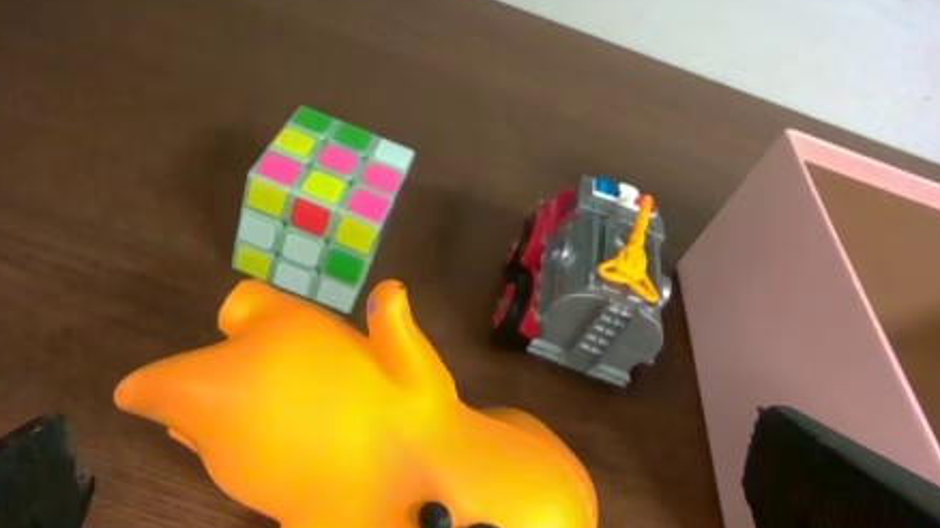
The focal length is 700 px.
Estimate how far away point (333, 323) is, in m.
0.22
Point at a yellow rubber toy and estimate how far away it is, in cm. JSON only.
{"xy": [417, 481], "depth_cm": 19.4}
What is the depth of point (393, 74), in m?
0.46
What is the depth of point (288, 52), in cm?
44.0
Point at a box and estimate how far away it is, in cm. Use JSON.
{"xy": [896, 303], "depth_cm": 38.3}
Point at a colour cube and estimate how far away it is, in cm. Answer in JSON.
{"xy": [327, 177], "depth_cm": 27.8}
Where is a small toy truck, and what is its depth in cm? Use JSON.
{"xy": [584, 284], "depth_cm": 26.3}
